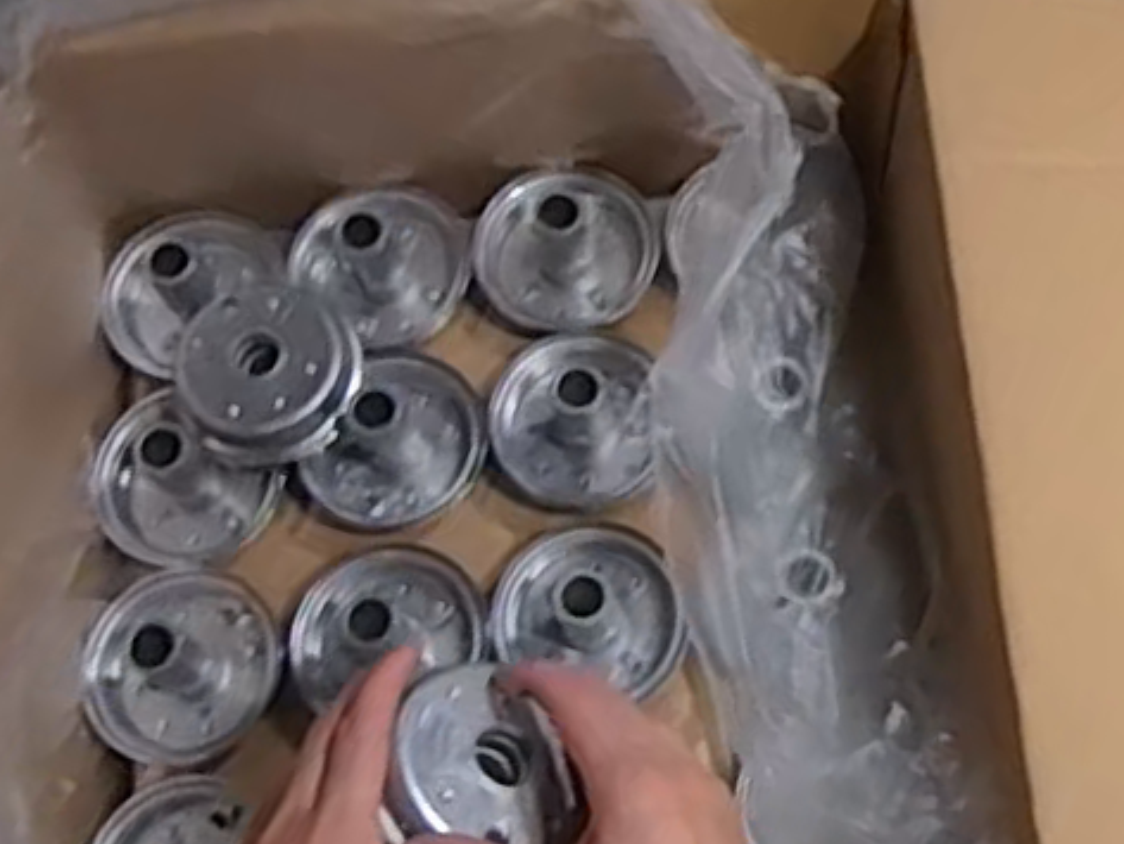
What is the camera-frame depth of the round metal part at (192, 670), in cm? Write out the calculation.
Edges: (80, 667), (281, 667)
Real size parallel to the image plane ≈ 9.3 cm
Size in the image = 281 - 80 = 201 px
Focal length ≈ 1390 px
Depth = focal length × real size / size in the image = 1390 × 9.3 / 201 = 64.3 cm
